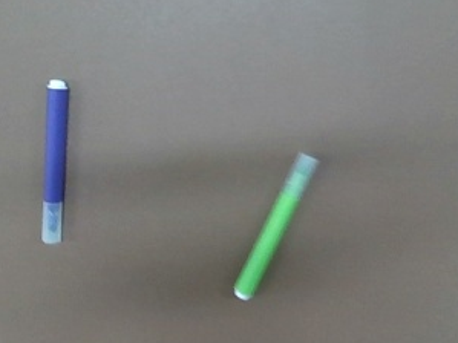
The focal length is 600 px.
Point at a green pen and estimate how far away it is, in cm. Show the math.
Position in the image: (282, 212)
Edge pixels: (241, 297), (309, 157)
Apparent size = √((309 − 241)² + (297 − 157)²) = 156 px
Real size ≈ 12.9 cm
Depth = focal length × real size ÷ apparent size = 600 × 12.9 ÷ 156 = 49.6 cm
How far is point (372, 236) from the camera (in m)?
0.492
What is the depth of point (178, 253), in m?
0.501
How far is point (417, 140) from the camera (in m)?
0.468
